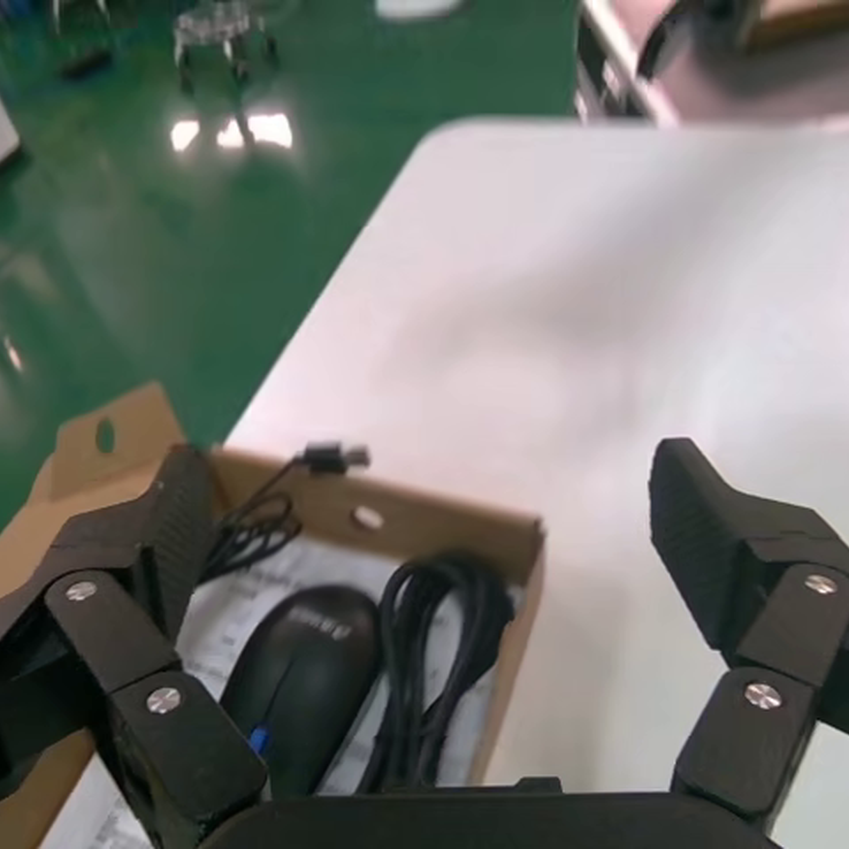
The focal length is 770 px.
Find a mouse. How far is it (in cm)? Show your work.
Pixel: (308, 662)
Endpoints: (243, 651), (358, 714)
Apparent size = √((358 - 243)² + (714 - 651)²) = 131 px
Actual size ≈ 5.7 cm
Distance from the camera = focal length × actual size / apparent size = 770 × 5.7 / 131 = 33.5 cm
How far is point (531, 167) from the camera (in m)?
0.620
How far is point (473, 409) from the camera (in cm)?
45.8
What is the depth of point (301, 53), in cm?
250.4
